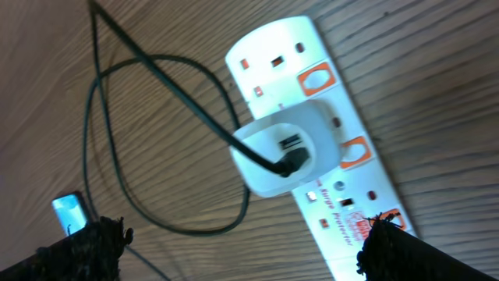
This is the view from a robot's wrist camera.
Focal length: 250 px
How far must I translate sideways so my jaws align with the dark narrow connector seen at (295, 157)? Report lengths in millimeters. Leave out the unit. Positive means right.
26
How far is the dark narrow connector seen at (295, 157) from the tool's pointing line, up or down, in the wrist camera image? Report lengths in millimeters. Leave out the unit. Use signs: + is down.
-5
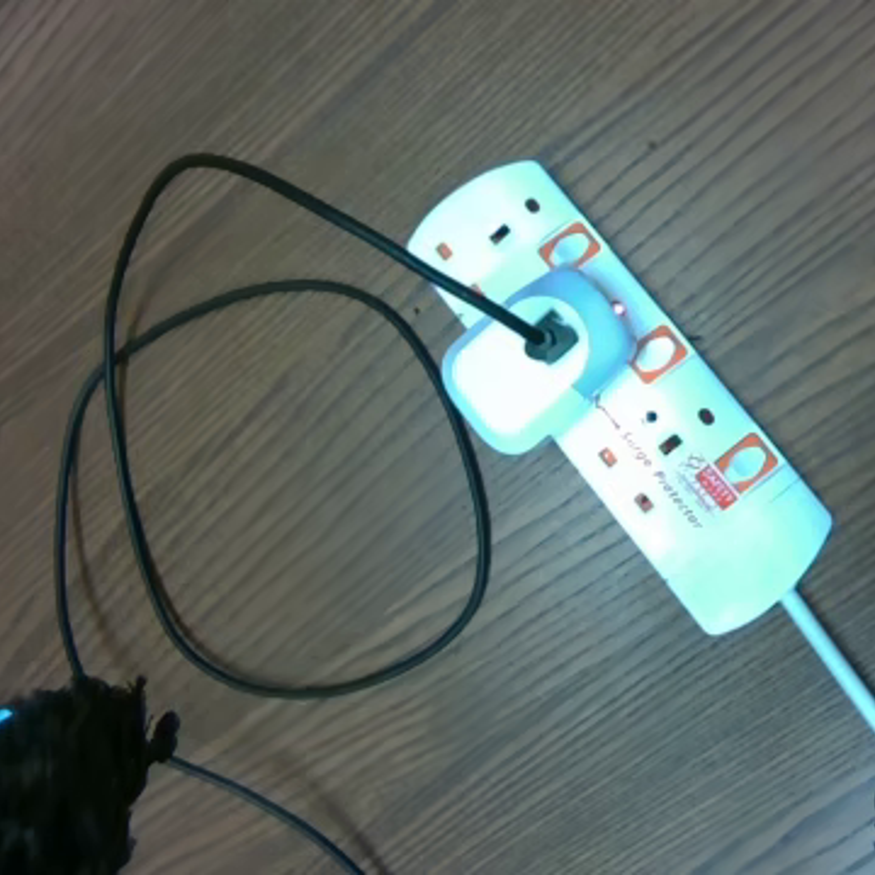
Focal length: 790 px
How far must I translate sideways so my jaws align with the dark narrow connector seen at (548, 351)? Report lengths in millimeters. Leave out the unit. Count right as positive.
4
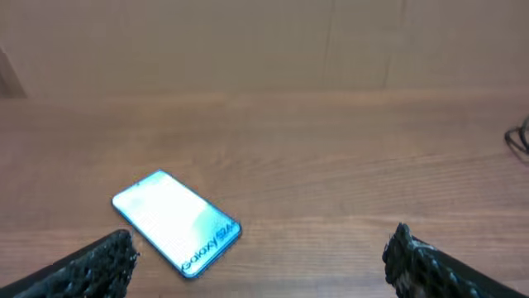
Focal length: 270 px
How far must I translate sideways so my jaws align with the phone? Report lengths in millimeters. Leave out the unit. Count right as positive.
-87
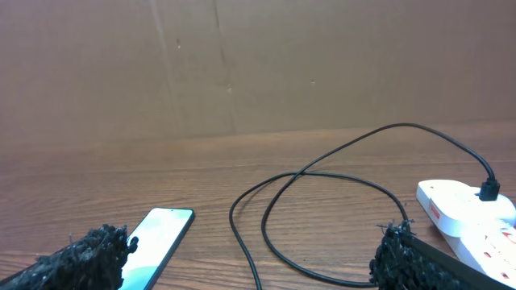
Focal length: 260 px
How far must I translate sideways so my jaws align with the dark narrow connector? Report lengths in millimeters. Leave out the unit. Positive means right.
235
